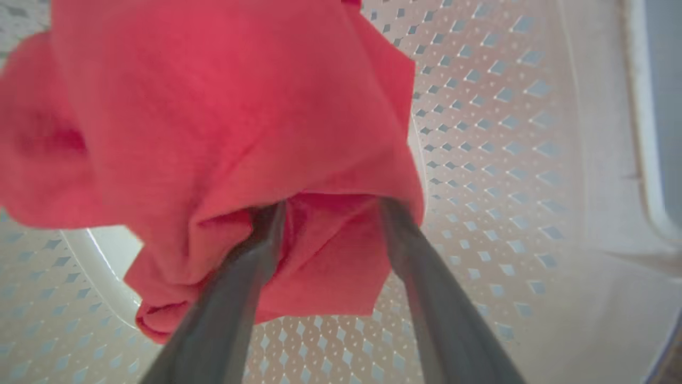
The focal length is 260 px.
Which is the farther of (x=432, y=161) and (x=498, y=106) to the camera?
(x=432, y=161)

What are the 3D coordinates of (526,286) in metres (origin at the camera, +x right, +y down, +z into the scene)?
(0.097, 0.052, 0.135)

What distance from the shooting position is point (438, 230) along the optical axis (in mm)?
206

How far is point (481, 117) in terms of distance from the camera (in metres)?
0.154

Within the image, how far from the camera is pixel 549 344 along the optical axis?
114 millimetres

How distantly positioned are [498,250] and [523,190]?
0.039 m

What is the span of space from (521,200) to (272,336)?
0.602 ft

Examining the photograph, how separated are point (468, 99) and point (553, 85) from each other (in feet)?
0.161

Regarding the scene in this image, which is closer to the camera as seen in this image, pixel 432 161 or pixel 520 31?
pixel 520 31

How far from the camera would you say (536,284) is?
0.428 ft

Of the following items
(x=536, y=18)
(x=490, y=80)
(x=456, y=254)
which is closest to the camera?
(x=536, y=18)

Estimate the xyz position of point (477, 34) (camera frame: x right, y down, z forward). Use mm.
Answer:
(71, -78, 133)

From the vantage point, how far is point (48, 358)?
13.3cm

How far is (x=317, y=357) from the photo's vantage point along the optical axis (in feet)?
0.541

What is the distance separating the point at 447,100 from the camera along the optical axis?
173mm

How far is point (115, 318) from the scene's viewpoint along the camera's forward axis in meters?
0.177

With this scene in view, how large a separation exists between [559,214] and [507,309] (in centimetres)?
5.6

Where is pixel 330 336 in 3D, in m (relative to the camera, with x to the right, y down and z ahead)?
(-0.006, 0.100, 0.176)

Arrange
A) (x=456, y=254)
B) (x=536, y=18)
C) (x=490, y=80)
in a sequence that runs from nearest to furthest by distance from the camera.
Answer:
(x=536, y=18)
(x=490, y=80)
(x=456, y=254)

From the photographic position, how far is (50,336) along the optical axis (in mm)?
139

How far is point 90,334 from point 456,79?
0.277 meters

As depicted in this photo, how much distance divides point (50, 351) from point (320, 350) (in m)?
0.152

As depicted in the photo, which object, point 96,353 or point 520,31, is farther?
point 96,353
